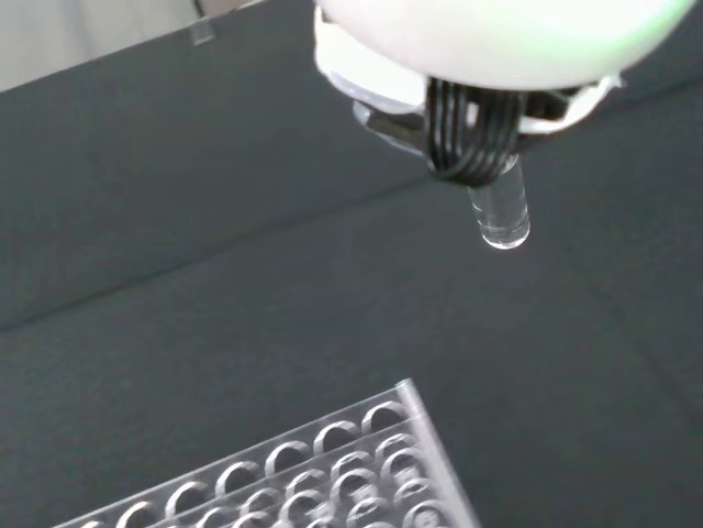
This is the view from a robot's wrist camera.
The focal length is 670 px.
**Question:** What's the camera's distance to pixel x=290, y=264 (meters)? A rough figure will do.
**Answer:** 0.47 meters

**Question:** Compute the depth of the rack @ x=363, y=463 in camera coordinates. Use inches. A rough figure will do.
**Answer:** 14 inches

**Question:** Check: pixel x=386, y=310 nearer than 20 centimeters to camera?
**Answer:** No

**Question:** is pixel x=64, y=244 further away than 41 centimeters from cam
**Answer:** Yes

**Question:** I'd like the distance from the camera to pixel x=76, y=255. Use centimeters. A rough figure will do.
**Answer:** 51 centimeters

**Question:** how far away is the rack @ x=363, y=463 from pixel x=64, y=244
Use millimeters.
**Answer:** 314 millimeters

